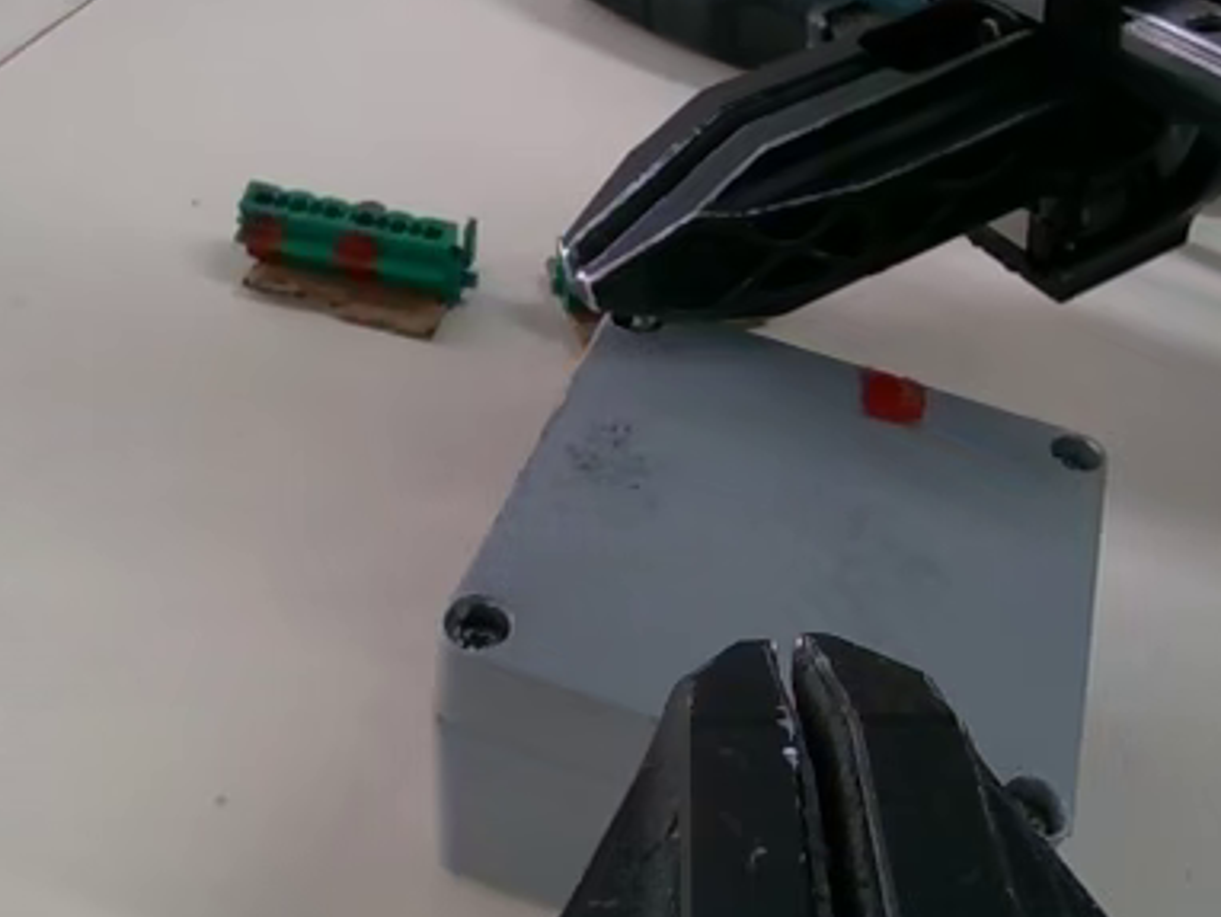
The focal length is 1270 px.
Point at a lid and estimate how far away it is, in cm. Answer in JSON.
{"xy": [832, 480], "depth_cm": 17.5}
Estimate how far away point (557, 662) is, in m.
0.149
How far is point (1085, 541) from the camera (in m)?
0.174
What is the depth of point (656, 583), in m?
0.159
